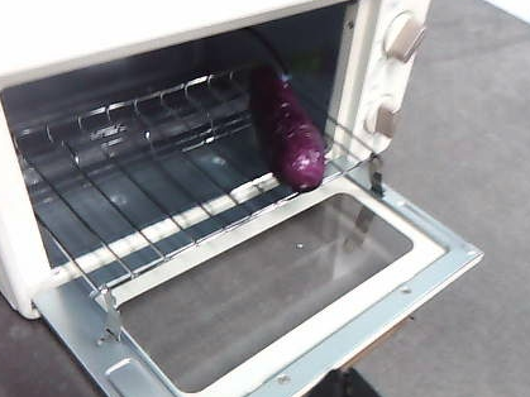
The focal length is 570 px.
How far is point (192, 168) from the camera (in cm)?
51.2
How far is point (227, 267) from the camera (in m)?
0.472
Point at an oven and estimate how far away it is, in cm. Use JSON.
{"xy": [103, 177], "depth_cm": 48.3}
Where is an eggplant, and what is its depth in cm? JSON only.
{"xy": [291, 142], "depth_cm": 40.3}
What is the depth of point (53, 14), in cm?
29.4
